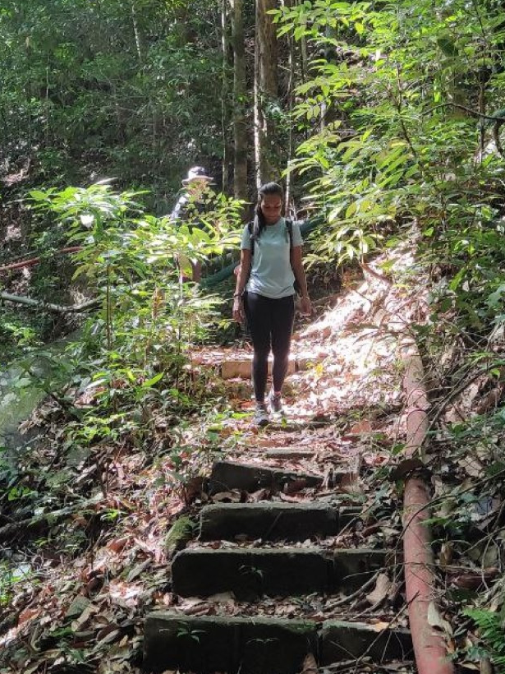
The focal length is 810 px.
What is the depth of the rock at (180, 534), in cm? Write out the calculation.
Edges: (192, 517), (165, 557)
Actual size ~ 27.4 cm
Apparent size = sqrt((192 - 165)**2 + (557 - 517)**2) = 48 px
Distance from the camera = focal length * actual size / apparent size = 810 * 27.4 / 48 = 462.4 cm
